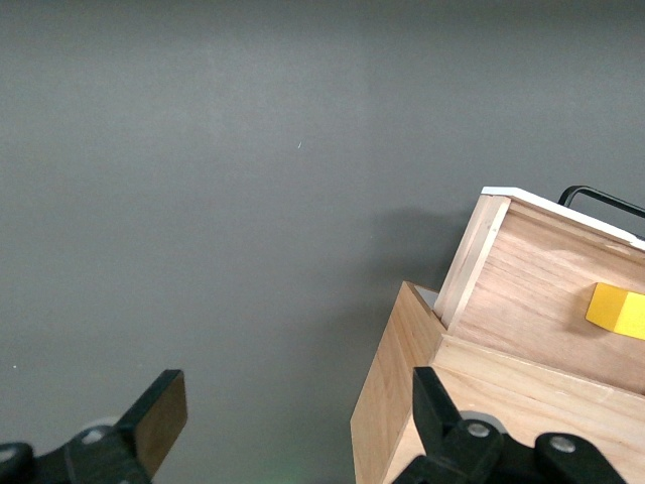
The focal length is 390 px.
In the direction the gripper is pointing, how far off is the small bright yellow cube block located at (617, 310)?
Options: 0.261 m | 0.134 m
0.261 m
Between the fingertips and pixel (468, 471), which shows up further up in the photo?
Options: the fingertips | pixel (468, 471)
the fingertips
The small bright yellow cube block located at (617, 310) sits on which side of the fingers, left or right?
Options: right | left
right
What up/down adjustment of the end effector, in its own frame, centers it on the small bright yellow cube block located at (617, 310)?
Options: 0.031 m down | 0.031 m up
0.031 m down
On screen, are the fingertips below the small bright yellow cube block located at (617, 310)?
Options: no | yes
yes
